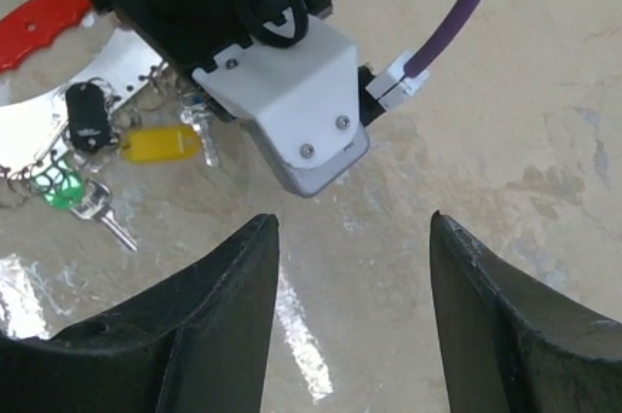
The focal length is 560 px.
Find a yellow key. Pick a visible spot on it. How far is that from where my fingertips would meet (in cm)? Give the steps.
Where the fingertips would meet: pixel (352, 225), depth ≈ 14.9 cm
Yellow key: pixel (170, 143), depth ≈ 36.1 cm
Ahead = object depth − fingertip depth = 36.1 − 14.9 = 21.2 cm
Right of the fingertips ≈ -11.9 cm
Down from the fingertips ≈ -2.8 cm
Distance = √(ahead² + right² + down²) = √(21.2² + (-11.9)² + (-2.8)²) = 24.5 cm
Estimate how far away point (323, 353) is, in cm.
36.9
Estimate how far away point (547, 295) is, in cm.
9.1
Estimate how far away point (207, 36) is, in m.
0.252
